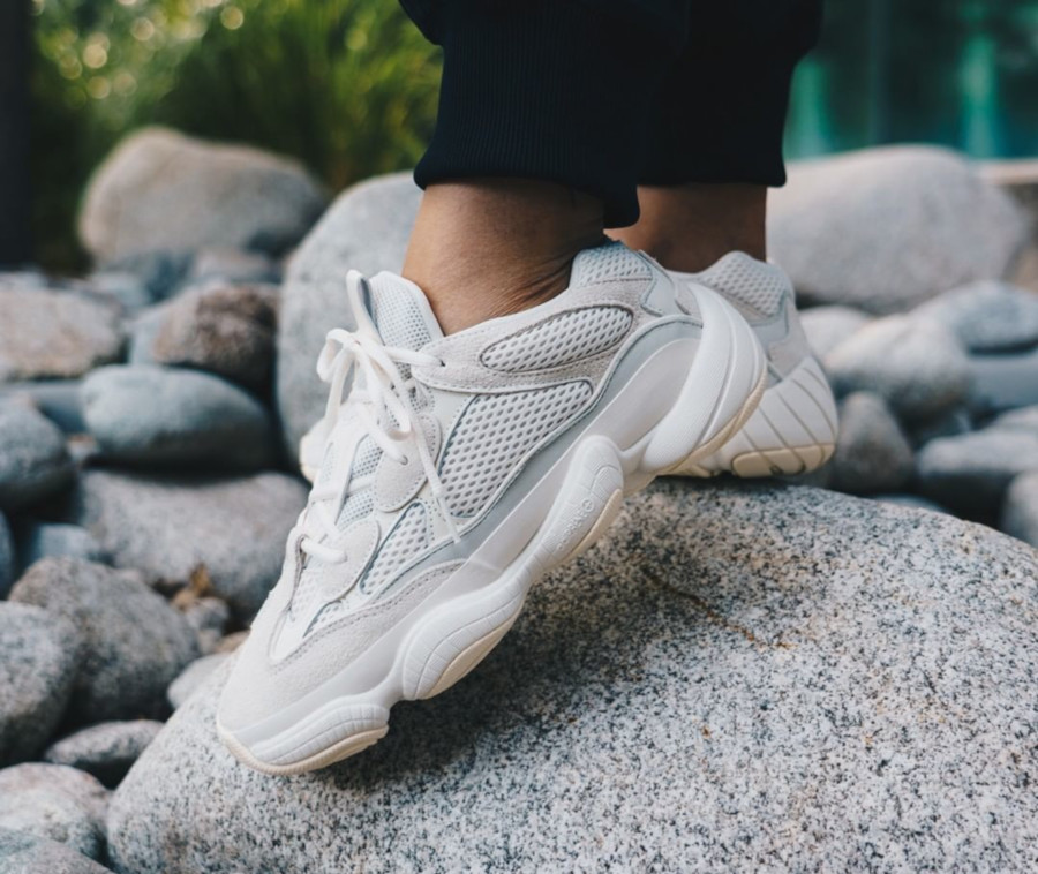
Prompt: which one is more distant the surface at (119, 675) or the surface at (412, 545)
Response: For the surface at (119, 675) versus the surface at (412, 545), the deeper object is the surface at (119, 675).

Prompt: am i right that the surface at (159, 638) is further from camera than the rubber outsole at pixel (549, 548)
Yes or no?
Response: Yes

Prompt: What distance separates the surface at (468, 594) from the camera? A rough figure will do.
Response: In this image, the depth of the surface at (468, 594) is roughly 66 cm.

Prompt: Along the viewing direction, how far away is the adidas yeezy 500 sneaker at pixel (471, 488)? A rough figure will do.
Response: In camera coordinates, the adidas yeezy 500 sneaker at pixel (471, 488) has a depth of 67 cm.

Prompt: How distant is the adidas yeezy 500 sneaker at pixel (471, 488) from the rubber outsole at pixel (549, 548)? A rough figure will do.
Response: As the crow flies, the rubber outsole at pixel (549, 548) to the adidas yeezy 500 sneaker at pixel (471, 488) is 4 cm.

